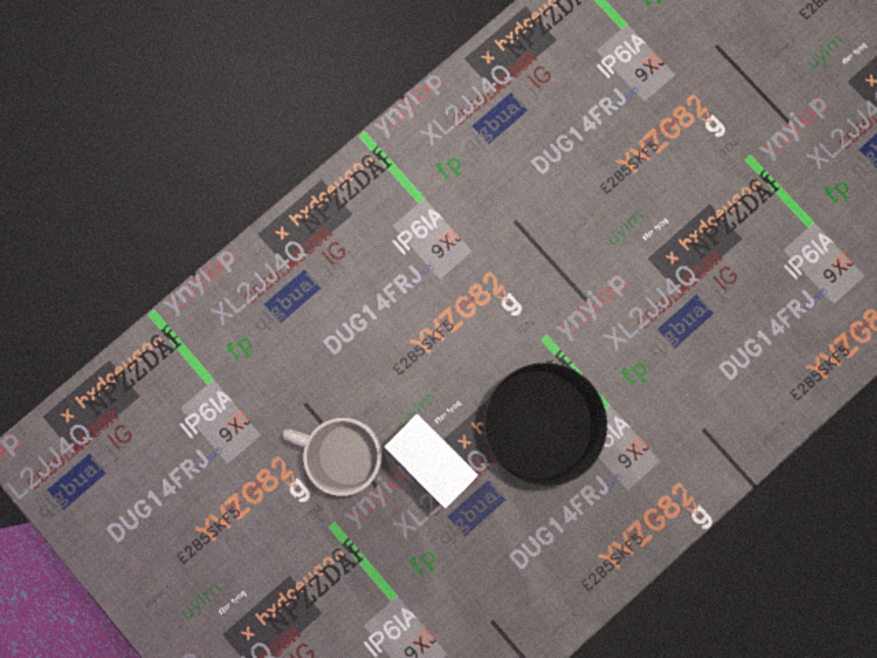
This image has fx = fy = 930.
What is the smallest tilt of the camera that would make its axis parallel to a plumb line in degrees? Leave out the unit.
6
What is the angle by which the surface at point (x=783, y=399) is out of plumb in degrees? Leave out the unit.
90
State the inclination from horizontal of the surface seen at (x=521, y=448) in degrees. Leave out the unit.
0
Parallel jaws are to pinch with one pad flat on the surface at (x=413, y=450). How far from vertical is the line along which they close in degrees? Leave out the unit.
0
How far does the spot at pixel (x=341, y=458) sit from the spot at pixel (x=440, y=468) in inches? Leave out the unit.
6
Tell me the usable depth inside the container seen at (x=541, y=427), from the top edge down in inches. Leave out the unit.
3
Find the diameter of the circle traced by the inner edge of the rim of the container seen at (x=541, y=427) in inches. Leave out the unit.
4
